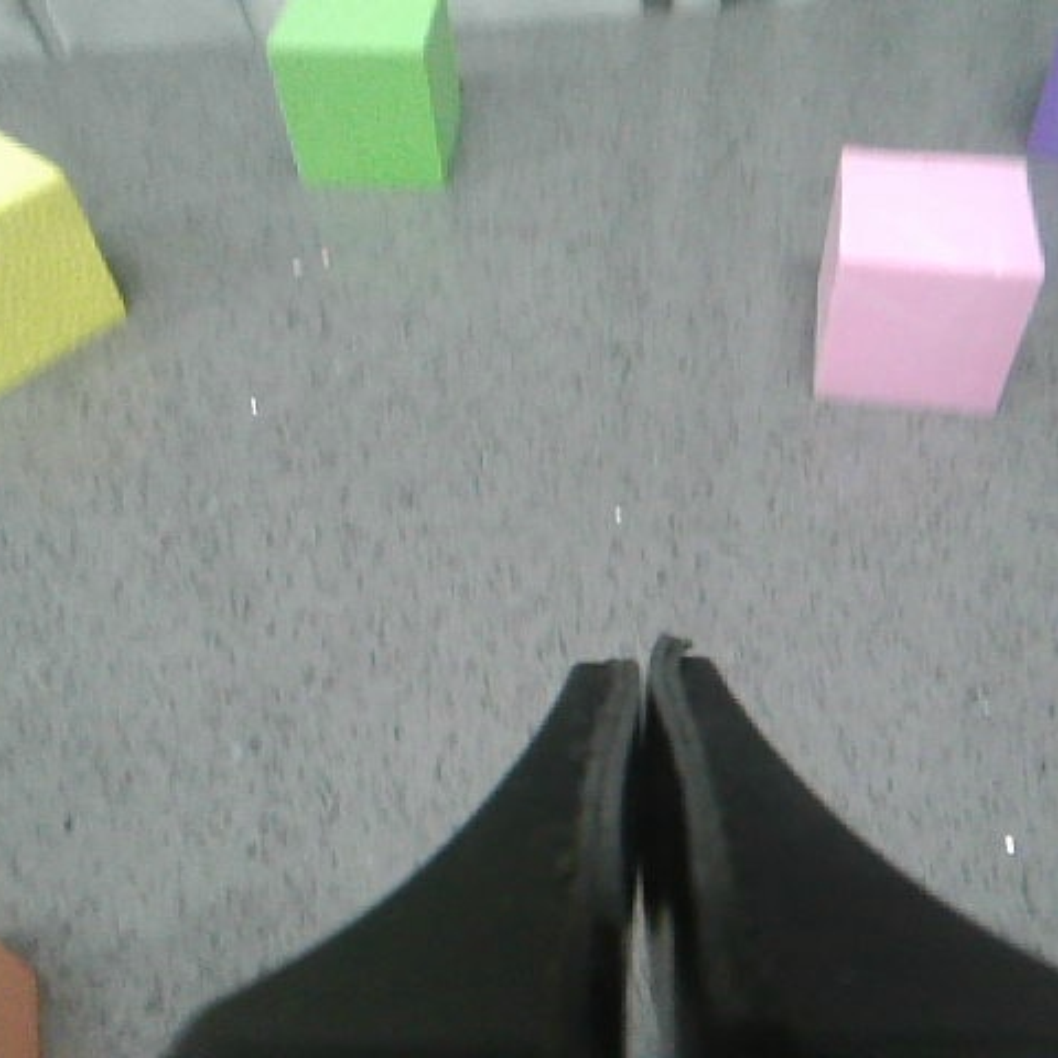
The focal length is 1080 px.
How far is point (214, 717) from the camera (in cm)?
29.8
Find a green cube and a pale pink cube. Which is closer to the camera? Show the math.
Green cube: pixel (362, 67), depth: about 42.1 cm
Pale pink cube: pixel (931, 270), depth: about 33.4 cm
Depths: 33.4 < 42.1
Closer to the camera: pale pink cube
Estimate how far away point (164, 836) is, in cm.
27.6
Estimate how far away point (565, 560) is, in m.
0.332
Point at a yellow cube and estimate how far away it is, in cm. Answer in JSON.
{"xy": [25, 287], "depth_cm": 36.9}
